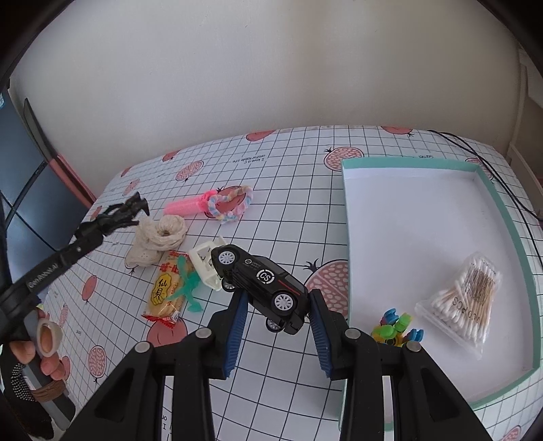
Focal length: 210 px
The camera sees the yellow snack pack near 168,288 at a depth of 212 millimeters.
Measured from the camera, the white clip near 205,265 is 212 millimeters away.
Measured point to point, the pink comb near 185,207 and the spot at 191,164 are 184 millimeters apart.
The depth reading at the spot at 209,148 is 450 millimeters.
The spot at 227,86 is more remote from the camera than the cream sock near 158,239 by 124 millimeters.
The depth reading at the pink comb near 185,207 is 301 millimeters.
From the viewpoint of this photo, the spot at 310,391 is 141 millimeters away.
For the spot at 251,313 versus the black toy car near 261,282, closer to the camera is the black toy car near 261,282.
